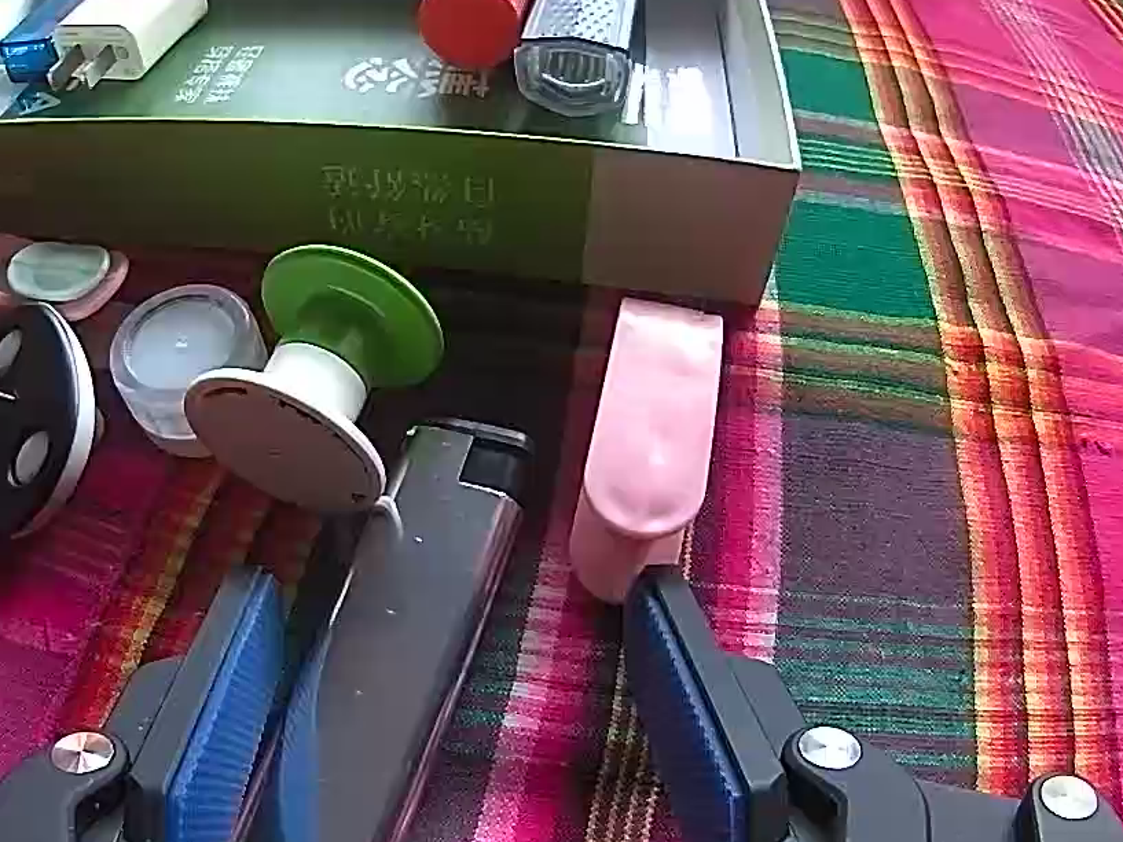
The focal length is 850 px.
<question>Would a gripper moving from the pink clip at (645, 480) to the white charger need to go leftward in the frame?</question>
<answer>yes</answer>
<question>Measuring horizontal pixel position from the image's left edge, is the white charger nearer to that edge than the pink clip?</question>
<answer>yes</answer>
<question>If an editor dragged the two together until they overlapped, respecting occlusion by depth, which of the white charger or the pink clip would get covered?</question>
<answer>the white charger</answer>
